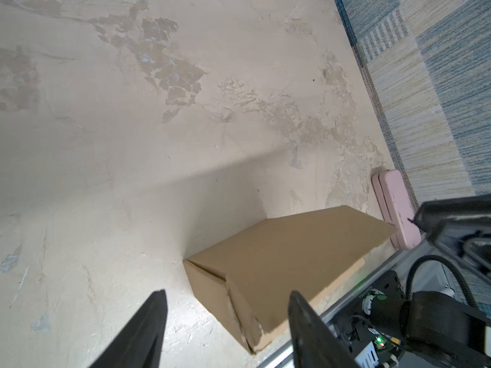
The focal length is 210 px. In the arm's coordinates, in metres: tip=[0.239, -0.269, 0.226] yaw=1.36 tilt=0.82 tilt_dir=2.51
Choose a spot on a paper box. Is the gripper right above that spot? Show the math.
Paper box: pixel (278, 261)
Going straight down, the gripper lands at: (164, 264)
Gap right in the picture ≈ 0.081 m
Gap up in the picture ≈ 0.009 m
Picture right, in the arm's axes = (cos(yaw), sin(yaw)) = (cos(1.36), sin(1.36)) = (0.209, 0.978)
Picture up, in the arm's axes = (-sin(yaw), cos(yaw)) = (-0.978, 0.209)
Move = gap right × picture right + gap up × picture up = 0.081 × (0.209, 0.978) + 0.009 × (-0.978, 0.209) = (0.008, 0.081) m
Goal = tip + move = (0.239, -0.269) + (0.008, 0.081) = (0.247, -0.188) m
Length of the move = √(0.008² + 0.081²) = 0.081 m
Lined up (within 0.02 m)? 0.081 ≥ 0.02, so no
